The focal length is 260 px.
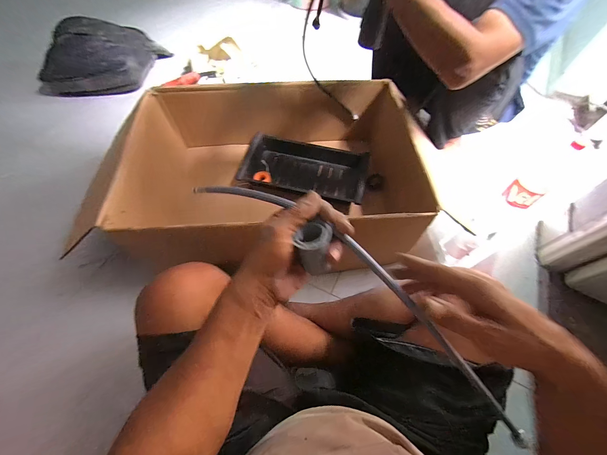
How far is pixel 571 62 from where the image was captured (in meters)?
1.055

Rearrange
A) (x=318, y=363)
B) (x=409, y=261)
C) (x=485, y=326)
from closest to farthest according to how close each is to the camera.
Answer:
(x=485, y=326)
(x=409, y=261)
(x=318, y=363)

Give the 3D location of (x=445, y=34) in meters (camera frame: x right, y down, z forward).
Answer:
(0.257, -0.348, 0.472)

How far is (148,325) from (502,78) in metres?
0.836

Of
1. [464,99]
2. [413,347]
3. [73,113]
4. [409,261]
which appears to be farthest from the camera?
[73,113]

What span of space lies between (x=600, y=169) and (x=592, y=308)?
1.584 feet

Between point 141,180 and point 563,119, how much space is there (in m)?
1.615

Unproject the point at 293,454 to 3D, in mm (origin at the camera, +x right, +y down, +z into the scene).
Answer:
(-12, 255, 294)

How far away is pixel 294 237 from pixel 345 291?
449 mm

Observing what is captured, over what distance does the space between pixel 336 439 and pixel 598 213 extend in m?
0.769

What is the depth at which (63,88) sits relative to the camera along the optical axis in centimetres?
103.3

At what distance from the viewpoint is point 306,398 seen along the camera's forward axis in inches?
17.07

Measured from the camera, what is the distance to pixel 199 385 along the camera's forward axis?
0.891 feet

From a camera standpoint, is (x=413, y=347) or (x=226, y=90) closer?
(x=413, y=347)

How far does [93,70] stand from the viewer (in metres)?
1.007

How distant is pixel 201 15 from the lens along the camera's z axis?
1.444 meters

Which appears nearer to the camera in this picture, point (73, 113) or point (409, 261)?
point (409, 261)

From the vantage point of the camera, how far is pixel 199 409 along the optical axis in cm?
27.1

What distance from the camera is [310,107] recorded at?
34.79 inches

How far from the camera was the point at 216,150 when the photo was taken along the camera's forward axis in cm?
94.2

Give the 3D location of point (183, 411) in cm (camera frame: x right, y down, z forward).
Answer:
(-12.0, 18.4, 26.1)

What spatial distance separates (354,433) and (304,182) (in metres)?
0.682

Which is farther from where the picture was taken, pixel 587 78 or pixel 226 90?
pixel 587 78
